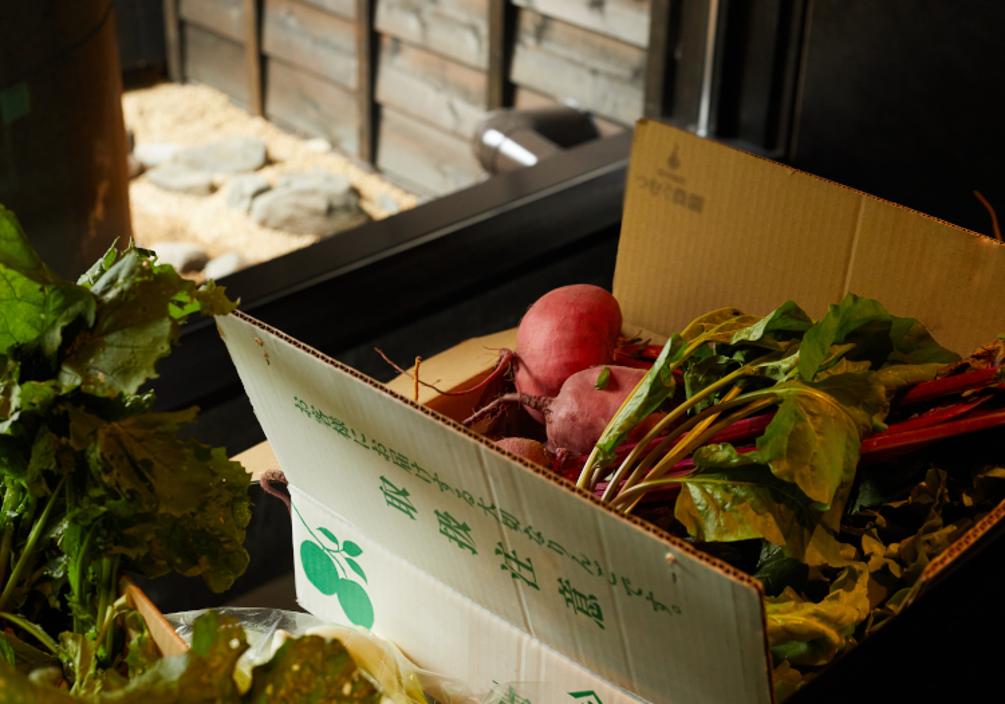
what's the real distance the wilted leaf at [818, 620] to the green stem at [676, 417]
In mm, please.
Roughly 192 mm.
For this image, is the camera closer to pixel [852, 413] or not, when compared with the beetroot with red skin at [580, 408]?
Yes.
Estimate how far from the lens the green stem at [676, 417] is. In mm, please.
Roughly 1035 mm.
